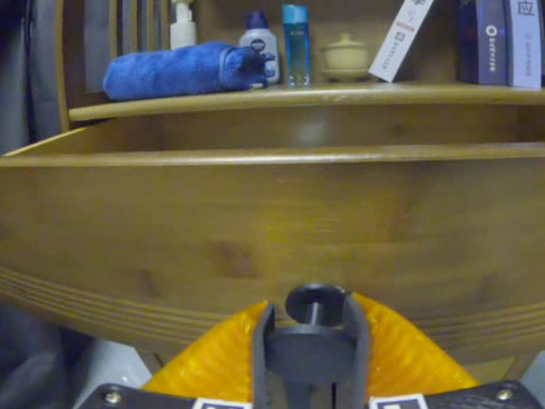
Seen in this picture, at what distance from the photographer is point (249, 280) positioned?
0.16m

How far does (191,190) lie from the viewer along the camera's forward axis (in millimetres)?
149

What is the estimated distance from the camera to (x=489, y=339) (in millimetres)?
148

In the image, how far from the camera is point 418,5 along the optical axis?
35.8cm

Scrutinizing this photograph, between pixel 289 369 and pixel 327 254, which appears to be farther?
pixel 327 254

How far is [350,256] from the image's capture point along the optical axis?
14.6 centimetres

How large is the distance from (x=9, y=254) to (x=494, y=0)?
1.711 ft

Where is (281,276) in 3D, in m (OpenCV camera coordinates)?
(0.003, 0.036, 0.156)

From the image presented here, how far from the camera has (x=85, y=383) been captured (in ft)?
2.51

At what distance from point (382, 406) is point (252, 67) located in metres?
0.41

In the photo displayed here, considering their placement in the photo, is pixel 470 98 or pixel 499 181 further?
pixel 470 98

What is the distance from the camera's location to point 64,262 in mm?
184

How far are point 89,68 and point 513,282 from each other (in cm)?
82.1

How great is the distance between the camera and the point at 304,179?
137mm

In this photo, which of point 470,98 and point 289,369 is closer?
point 289,369

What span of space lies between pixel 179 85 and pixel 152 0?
0.802ft

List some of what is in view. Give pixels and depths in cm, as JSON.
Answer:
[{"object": "small lidded pot", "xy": [344, 55], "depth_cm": 46.5}, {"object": "dark round knob", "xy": [313, 304], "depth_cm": 14.6}, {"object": "rolled blue towel", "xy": [183, 71], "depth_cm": 34.8}, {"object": "pump bottle", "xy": [183, 23], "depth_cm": 50.4}, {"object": "countertop", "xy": [338, 99], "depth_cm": 28.2}]

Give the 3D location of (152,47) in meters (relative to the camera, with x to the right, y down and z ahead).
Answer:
(-0.186, -0.260, 0.474)
